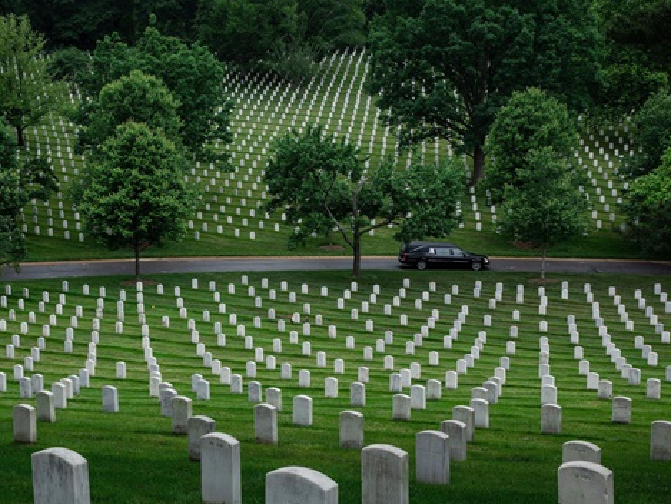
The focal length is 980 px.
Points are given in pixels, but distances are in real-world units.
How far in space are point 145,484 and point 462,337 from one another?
21608 mm

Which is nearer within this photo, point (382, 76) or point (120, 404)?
point (120, 404)

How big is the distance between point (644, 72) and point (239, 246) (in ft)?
94.3

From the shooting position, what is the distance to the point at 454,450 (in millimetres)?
12177

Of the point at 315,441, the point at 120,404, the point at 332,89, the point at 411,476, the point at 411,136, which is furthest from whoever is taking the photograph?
the point at 332,89

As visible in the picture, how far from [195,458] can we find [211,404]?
6467mm

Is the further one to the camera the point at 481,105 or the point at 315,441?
the point at 481,105

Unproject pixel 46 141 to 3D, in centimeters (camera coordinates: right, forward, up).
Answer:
(-1839, 6127, 706)

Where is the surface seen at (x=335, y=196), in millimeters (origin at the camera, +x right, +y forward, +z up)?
(-13, 39363, 2211)

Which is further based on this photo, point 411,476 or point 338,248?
point 338,248

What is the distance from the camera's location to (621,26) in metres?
14.5

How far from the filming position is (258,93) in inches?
3051

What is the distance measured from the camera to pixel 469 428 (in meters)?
14.0

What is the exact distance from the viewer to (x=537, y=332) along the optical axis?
104ft

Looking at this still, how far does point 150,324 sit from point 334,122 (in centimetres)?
4094

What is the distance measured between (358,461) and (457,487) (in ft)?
5.83

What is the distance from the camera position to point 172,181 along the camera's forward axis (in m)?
38.3

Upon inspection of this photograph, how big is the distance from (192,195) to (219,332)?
12362 mm

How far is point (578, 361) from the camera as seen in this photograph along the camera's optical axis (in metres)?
27.2

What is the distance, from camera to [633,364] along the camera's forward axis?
2705 cm

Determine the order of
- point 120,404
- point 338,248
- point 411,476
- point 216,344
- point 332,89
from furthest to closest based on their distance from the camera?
point 332,89 > point 338,248 > point 216,344 > point 120,404 > point 411,476

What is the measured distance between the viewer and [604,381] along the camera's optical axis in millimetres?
20849

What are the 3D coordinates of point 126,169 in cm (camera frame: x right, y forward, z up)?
(-814, 3773, 321)
